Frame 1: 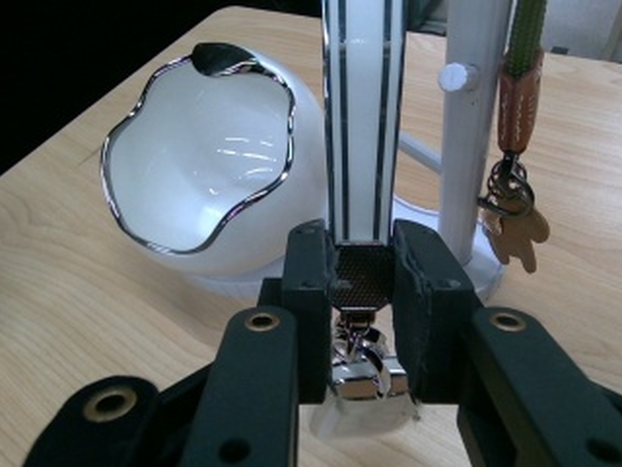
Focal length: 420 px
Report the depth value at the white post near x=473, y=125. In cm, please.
16.3 cm

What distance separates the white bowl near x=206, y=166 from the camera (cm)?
29.7 cm

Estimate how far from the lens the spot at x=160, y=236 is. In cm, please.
25.4 cm

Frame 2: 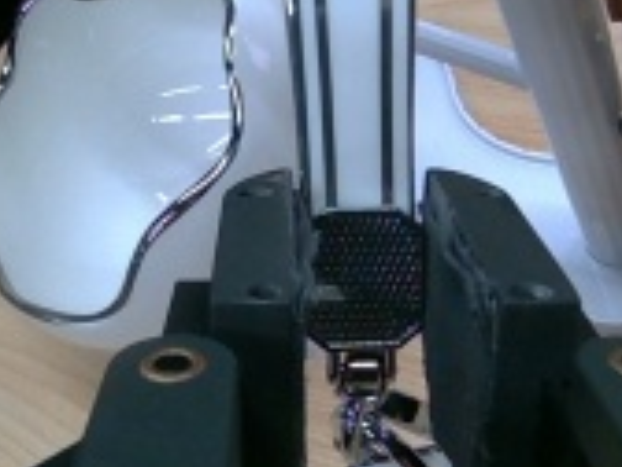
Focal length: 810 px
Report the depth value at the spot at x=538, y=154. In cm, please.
25.6 cm

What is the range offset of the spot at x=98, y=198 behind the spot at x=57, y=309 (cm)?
6.0 cm

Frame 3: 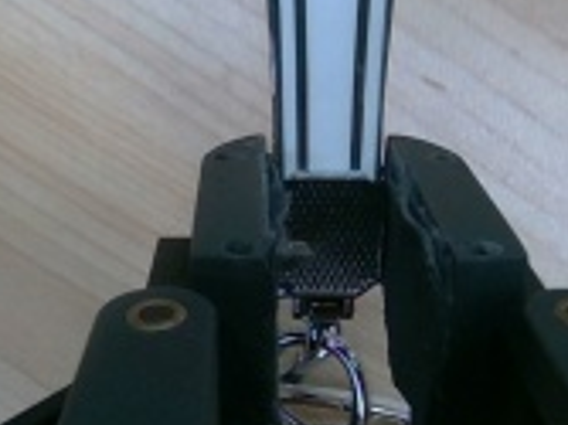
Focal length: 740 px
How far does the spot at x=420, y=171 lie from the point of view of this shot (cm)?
9.5 cm

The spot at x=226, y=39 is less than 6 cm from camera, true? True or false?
false

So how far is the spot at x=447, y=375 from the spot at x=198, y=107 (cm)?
8.4 cm

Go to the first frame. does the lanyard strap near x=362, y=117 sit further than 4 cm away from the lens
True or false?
true

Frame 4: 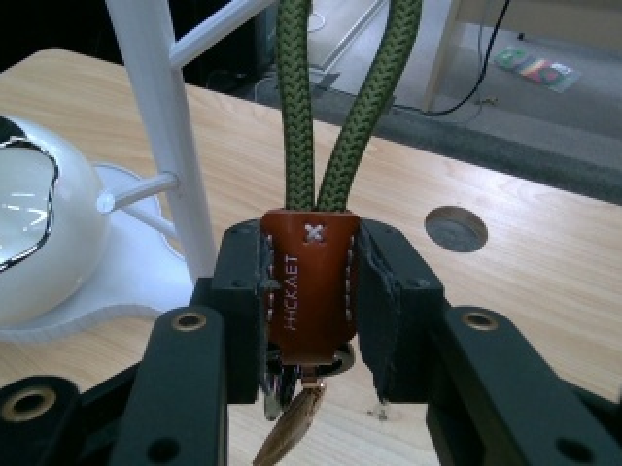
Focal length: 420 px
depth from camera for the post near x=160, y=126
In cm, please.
16.5 cm

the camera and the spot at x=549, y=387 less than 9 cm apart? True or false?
true

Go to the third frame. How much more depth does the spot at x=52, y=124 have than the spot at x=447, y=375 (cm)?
6.7 cm

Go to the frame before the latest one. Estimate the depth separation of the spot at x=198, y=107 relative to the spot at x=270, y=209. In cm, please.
5.7 cm

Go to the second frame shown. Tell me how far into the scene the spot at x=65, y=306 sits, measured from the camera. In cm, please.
25.4 cm

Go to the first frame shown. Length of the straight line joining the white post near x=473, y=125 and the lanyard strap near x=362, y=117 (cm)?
9.6 cm

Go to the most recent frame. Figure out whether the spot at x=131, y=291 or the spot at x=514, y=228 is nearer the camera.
the spot at x=131, y=291

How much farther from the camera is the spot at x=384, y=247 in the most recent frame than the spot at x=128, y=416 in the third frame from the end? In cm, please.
2.3 cm

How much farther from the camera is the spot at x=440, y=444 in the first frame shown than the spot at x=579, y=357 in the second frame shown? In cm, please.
12.6 cm

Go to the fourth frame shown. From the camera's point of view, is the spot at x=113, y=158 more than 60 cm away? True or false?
false

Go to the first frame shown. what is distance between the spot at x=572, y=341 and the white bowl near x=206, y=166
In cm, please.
24.7 cm

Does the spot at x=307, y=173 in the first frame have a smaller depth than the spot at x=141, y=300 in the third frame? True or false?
false

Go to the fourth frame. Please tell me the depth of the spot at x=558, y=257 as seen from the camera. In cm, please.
33.9 cm

